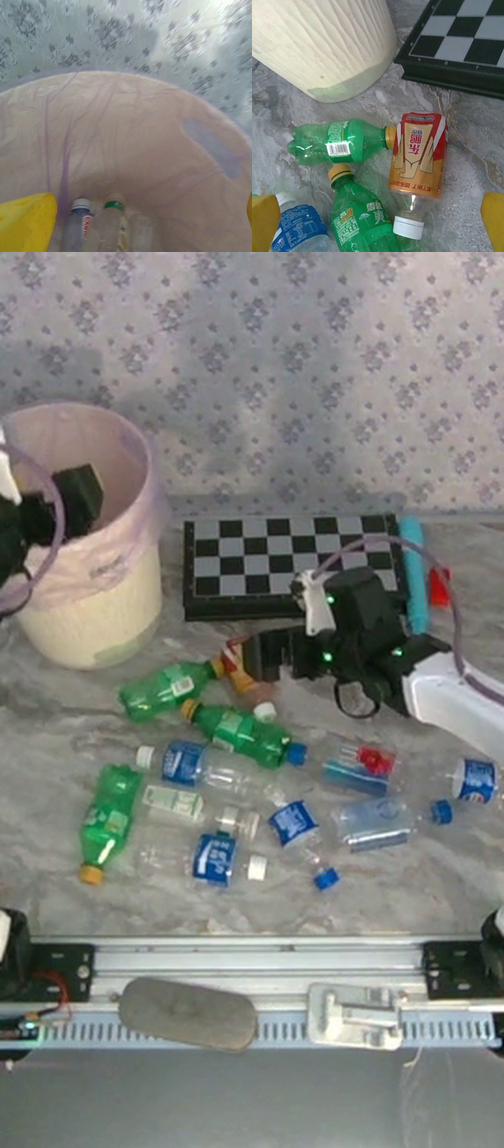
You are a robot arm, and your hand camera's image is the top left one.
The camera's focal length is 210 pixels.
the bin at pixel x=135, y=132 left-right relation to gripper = left
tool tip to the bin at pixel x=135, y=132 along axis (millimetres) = 189
